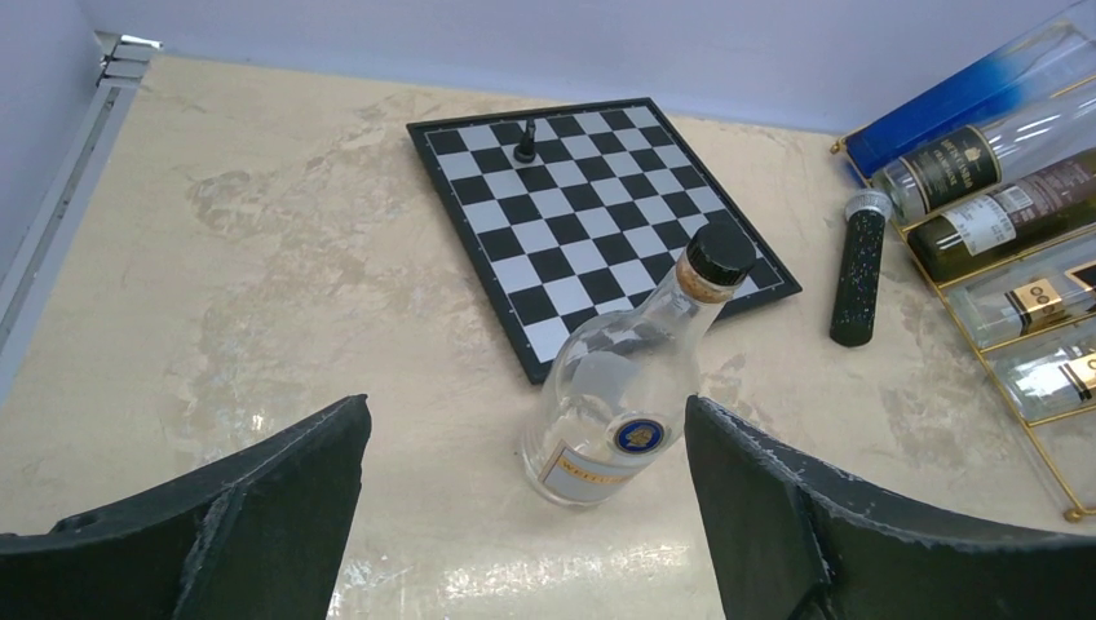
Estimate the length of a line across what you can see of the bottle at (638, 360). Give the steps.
Real size ≈ 7.7 cm
Edges: (572, 333), (698, 386)
Apparent size = √((698 - 572)² + (386 - 333)²) = 137 px
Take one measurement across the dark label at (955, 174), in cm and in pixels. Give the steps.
Real size ≈ 7.2 cm
Edges: (939, 139), (965, 196)
Apparent size = √((965 - 939)² + (196 - 139)²) = 63 px
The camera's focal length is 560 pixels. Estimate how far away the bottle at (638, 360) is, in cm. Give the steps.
Depth = focal length · real size / apparent size = 560 · 7.7 / 137 = 31.5 cm
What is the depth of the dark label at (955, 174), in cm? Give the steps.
Depth = focal length · real size / apparent size = 560 · 7.2 / 63 = 64.0 cm
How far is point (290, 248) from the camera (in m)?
0.483
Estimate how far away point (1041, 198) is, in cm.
57.5
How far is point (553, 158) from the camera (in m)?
0.600
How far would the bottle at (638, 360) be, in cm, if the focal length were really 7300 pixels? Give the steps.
Depth = focal length · real size / apparent size = 7300 · 7.7 / 137 = 410.3 cm
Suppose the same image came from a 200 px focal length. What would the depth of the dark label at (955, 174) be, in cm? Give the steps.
Depth = focal length · real size / apparent size = 200 · 7.2 / 63 = 22.9 cm
